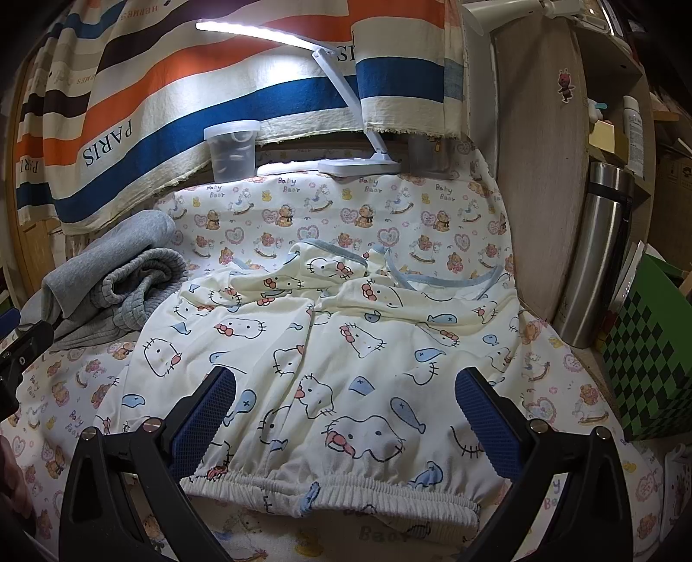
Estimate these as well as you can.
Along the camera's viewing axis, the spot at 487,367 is 7.8 in out.
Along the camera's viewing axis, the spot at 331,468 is 4.3 in out.
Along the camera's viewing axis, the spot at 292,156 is 19.0 in out.
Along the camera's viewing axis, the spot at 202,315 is 11.0 in out.
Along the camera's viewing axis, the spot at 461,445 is 4.9 in out.
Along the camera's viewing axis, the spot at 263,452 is 5.1 in out.
